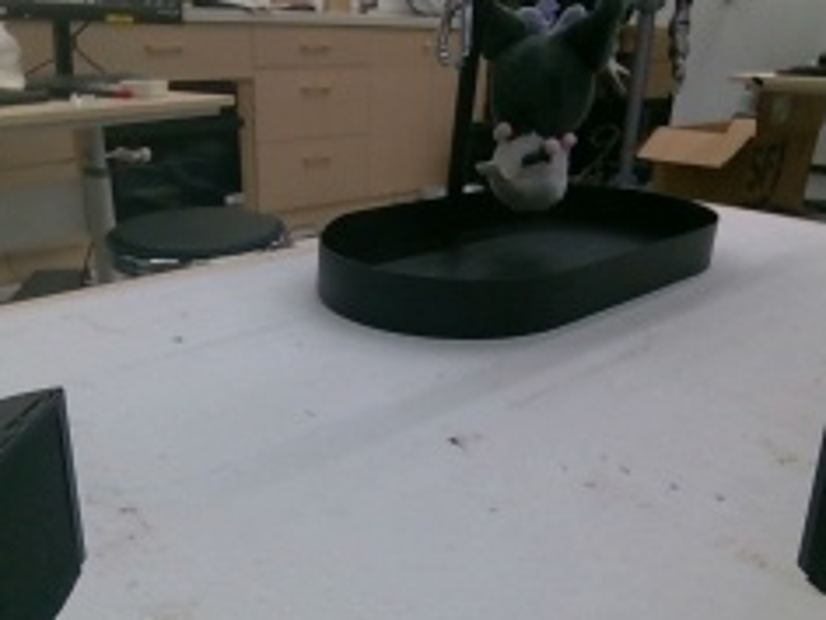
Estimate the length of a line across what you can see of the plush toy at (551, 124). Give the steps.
True size ≈ 10.8 cm
Edges: (550, 205), (554, 23)
Apparent size = sqrt((554 - 550)^2 + (205 - 23)^2) = 182 px
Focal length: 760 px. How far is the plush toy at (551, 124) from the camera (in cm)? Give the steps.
Depth = focal length * true size / apparent size = 760 * 10.8 / 182 = 45.1 cm
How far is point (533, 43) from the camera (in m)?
0.447
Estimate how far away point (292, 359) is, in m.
0.343
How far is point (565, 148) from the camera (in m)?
0.479
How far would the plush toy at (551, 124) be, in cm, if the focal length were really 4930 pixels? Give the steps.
Depth = focal length * true size / apparent size = 4930 * 10.8 / 182 = 292.5 cm
